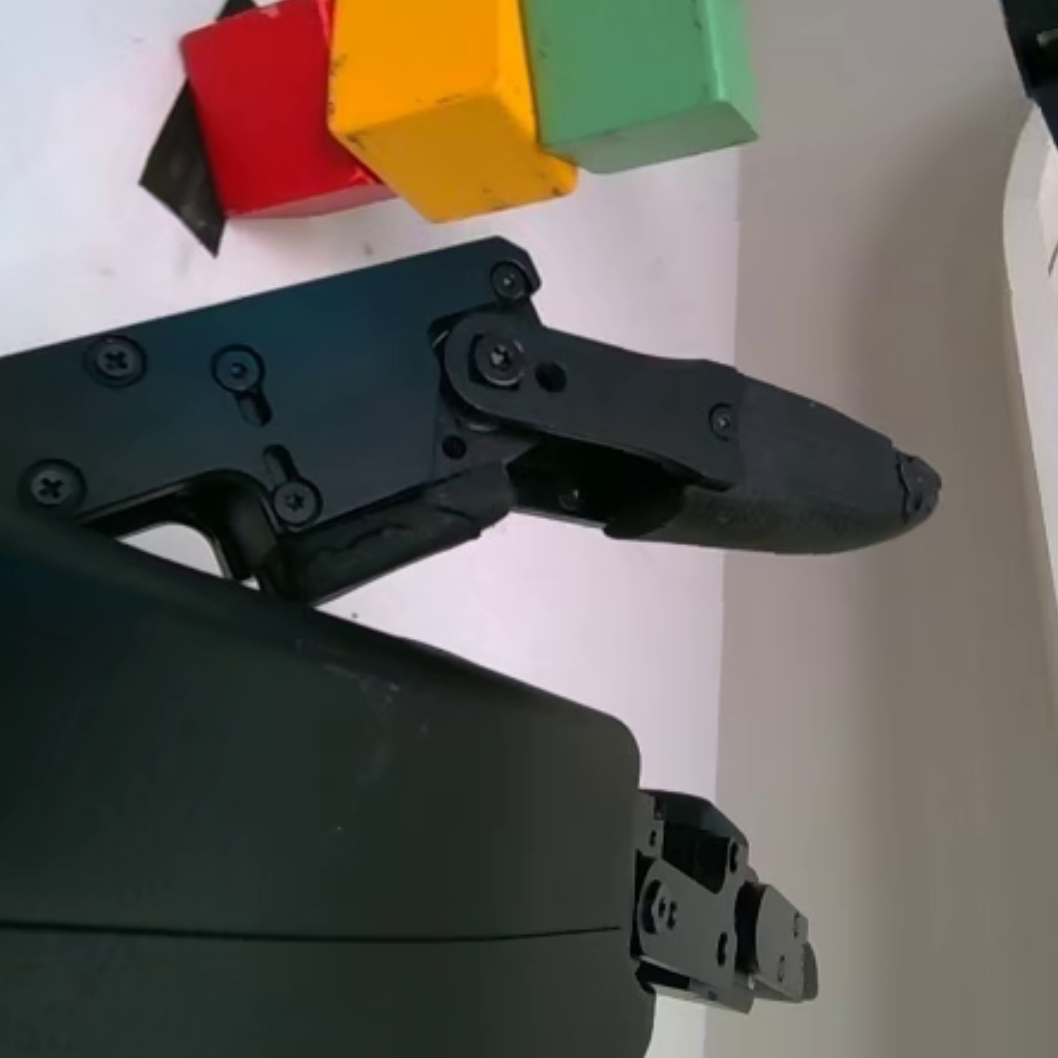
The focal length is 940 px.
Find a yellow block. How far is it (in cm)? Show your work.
Pixel: (433, 105)
Edge pixels: (330, 115), (526, 59)
Size in the image = sqrt((526 - 330)^2 + (115 - 59)^2) = 204 px
Physical size: about 5.1 cm
Distance = focal length * physical size / size in the image = 940 * 5.1 / 204 = 23.5 cm
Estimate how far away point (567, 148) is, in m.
0.239
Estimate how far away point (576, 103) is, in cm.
23.1
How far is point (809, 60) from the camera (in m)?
1.183
